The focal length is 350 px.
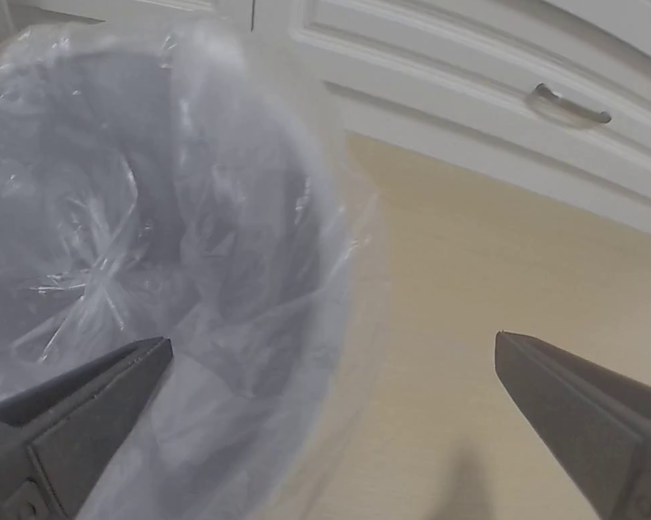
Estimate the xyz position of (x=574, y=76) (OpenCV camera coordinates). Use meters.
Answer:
(0.282, -0.187, 0.299)

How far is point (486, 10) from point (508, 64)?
0.070 m

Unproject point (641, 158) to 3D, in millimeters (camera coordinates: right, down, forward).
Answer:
(433, -111, 360)

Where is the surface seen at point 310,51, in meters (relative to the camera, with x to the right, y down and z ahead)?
(-0.018, -0.243, 0.361)

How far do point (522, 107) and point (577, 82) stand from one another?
0.237 ft

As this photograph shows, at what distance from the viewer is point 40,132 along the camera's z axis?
13.6 cm

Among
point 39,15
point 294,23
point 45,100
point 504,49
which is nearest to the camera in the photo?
point 45,100

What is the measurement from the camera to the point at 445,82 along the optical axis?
356 millimetres

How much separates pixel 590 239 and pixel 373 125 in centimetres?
37.9

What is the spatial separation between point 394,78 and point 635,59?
28.1 cm

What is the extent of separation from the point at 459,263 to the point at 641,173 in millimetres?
311

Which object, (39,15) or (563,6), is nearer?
(563,6)

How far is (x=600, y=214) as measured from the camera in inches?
19.05

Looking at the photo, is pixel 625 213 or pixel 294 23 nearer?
pixel 294 23

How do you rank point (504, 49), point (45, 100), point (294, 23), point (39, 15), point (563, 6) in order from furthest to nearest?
point (39, 15) → point (294, 23) → point (504, 49) → point (563, 6) → point (45, 100)

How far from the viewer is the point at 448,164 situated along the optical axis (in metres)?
0.477

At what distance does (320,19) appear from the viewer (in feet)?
1.055

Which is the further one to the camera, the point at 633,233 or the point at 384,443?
the point at 633,233

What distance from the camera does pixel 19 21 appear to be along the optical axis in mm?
402

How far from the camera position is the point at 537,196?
1.578 feet

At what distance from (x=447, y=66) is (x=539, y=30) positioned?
0.109m

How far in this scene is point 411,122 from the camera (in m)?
0.428

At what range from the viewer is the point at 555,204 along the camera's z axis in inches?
18.89
